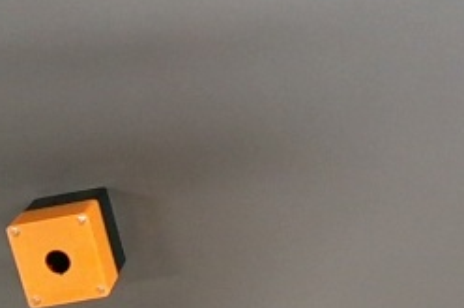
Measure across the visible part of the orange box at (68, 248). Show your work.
Real size: about 8.7 cm
Opposite edges: (16, 261), (117, 236)
Apparent size = sqrt((117 - 16)^2 + (261 - 236)^2) = 104 px
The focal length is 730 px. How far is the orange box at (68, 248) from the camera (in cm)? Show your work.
Distance = focal length * real size / apparent size = 730 * 8.7 / 104 = 61.1 cm
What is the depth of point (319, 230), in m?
0.67
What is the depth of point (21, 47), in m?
0.64
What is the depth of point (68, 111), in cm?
65.0
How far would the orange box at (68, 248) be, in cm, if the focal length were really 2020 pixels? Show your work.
Distance = focal length * real size / apparent size = 2020 * 8.7 / 104 = 169.0 cm
